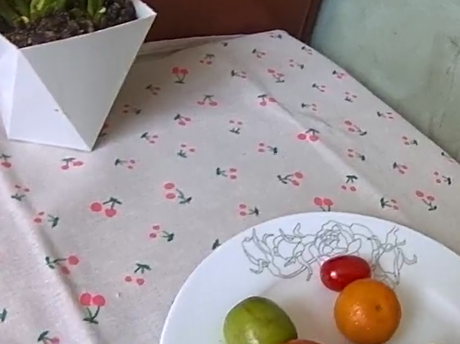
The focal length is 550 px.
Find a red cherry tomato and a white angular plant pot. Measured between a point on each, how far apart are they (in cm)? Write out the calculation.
Red cherry tomato: at (345, 269), depth ≈ 27.4 cm
White angular plant pot: at (57, 89), depth ≈ 29.2 cm
Difference across the image ≈ 18.1 cm
Depth difference = 29.2 - 27.4 = 1.8 cm
Total distance = √(difference across the image² + depth difference²) = √(18.1² + 1.8²) = 18.2 cm
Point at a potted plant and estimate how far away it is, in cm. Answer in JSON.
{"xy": [61, 43], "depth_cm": 27.1}
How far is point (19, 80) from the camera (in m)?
0.282
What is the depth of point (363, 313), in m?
0.250
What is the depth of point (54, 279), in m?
0.265
